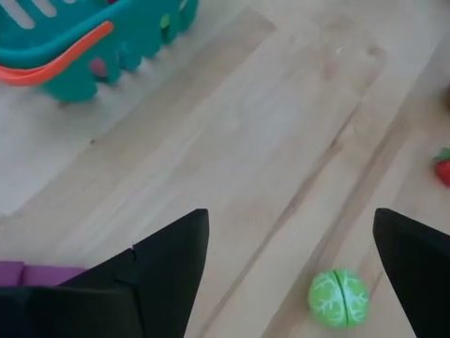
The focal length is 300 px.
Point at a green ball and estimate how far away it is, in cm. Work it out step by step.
Pixel: (337, 297)
Endpoints: (308, 298), (367, 298)
Apparent size = 367 - 308 = 59 px
Physical size ~ 5.0 cm
Depth = focal length * physical size / apparent size = 300 * 5.0 / 59 = 25.4 cm
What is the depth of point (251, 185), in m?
0.311
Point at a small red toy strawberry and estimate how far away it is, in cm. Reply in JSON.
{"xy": [449, 161], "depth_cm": 34.8}
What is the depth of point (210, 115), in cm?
32.7
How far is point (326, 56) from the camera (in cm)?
39.1
